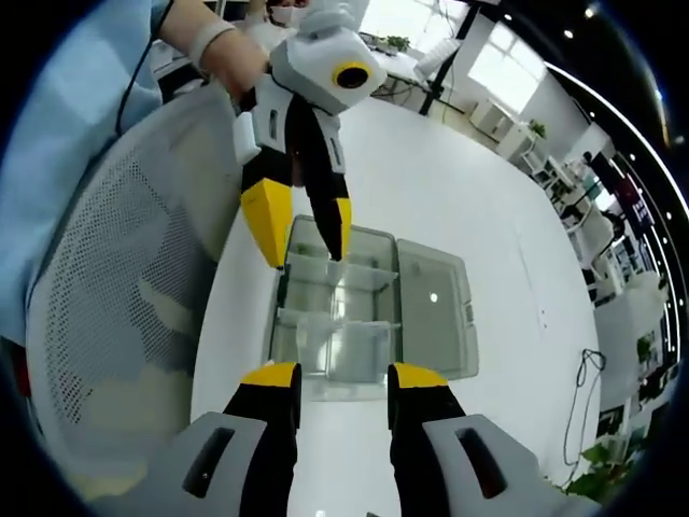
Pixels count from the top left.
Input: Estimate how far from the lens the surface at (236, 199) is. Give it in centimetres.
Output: 29.7 centimetres
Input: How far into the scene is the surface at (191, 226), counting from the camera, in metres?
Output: 0.236 metres
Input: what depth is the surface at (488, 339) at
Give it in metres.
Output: 0.278 metres
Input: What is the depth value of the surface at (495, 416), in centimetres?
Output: 21.9 centimetres
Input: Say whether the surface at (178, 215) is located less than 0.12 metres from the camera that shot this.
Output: no
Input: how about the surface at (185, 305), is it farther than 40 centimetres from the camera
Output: no
